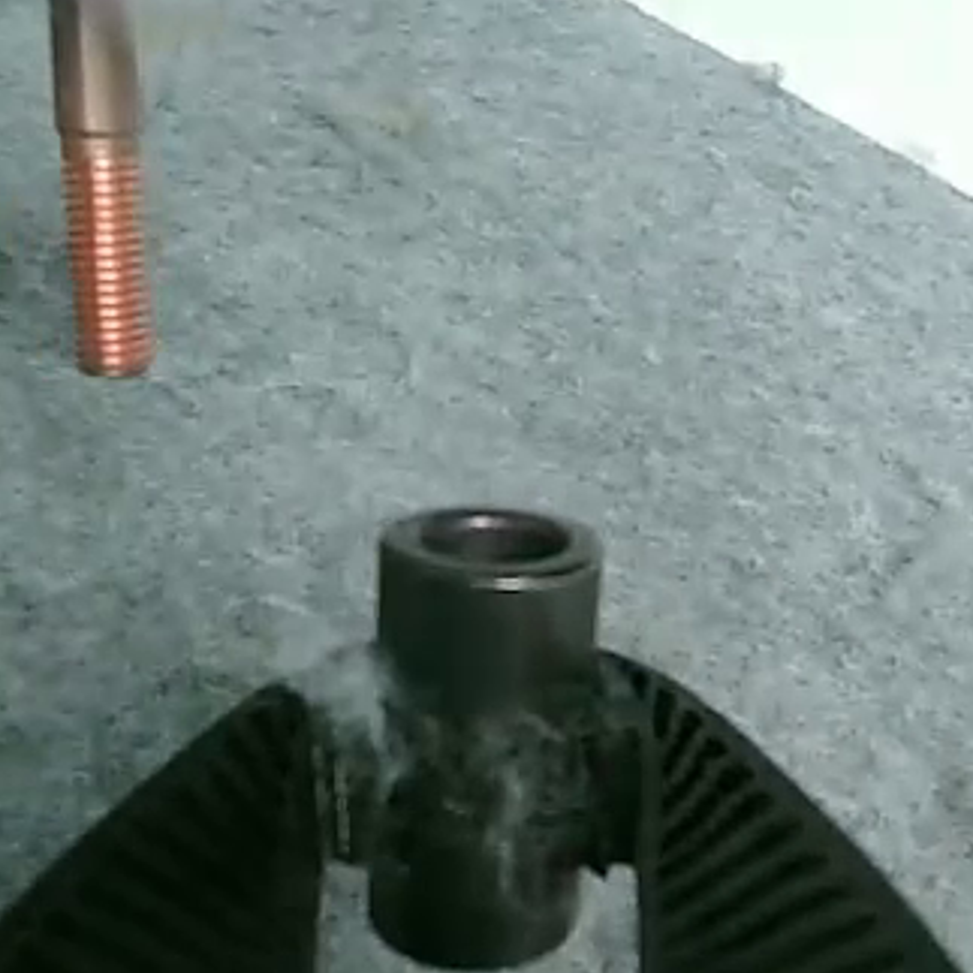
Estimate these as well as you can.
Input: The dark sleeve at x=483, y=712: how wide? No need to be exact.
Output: 3cm
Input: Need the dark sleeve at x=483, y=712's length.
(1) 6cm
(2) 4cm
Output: 2
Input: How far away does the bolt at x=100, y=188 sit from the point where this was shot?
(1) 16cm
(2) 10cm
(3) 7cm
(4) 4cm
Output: 1
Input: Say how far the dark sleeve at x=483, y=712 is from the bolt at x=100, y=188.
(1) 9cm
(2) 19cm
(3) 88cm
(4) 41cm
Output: 1
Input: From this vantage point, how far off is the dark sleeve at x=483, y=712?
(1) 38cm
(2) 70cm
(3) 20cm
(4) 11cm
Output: 4
